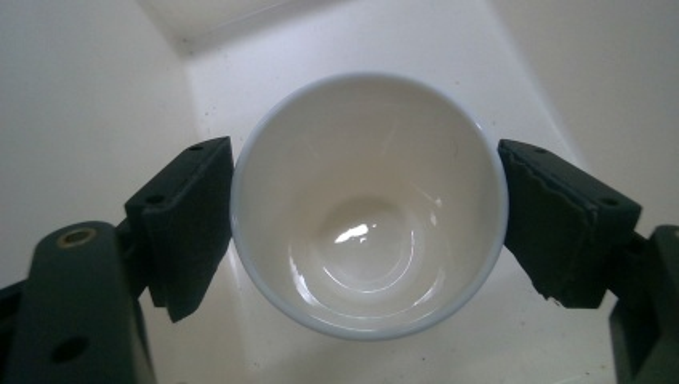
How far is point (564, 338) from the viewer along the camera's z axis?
0.543 ft

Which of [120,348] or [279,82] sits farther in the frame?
[279,82]

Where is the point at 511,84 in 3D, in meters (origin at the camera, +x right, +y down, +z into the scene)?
(0.102, -0.064, 0.205)

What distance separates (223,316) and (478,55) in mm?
210

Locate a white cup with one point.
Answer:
(369,160)

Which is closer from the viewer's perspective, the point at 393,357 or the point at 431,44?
the point at 393,357

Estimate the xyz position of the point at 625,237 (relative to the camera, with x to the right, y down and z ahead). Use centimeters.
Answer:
(5.8, 0.9, 6.9)

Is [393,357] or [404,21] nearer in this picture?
[393,357]

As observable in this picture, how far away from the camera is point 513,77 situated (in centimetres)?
20.5

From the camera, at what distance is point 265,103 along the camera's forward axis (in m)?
0.221

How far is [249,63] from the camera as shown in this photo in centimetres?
23.1

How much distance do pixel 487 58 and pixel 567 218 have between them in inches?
6.62

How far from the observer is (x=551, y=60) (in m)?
0.189

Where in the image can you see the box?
[96, 79]

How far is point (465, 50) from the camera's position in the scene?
8.44 inches

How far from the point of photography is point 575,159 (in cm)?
18.8

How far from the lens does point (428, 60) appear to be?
21.6cm

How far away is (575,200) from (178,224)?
0.274 ft

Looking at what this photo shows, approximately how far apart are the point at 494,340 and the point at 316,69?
184mm
